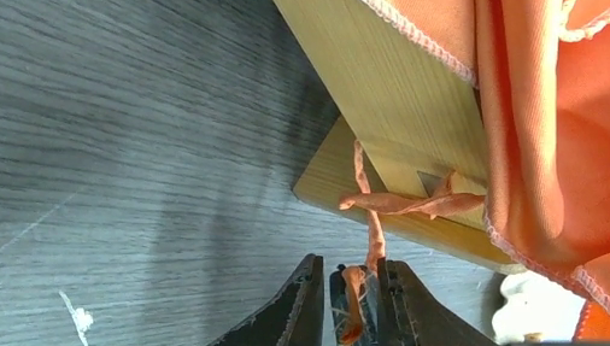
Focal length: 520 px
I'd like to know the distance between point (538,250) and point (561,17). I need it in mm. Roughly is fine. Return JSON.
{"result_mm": 60}

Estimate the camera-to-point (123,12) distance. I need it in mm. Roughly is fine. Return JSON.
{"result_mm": 155}

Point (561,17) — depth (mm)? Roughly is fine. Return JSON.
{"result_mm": 87}

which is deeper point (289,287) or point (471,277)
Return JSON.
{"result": "point (471,277)"}

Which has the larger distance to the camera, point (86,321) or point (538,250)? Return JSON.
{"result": "point (86,321)"}

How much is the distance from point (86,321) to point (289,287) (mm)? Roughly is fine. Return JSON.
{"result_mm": 90}

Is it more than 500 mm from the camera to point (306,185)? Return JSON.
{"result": false}

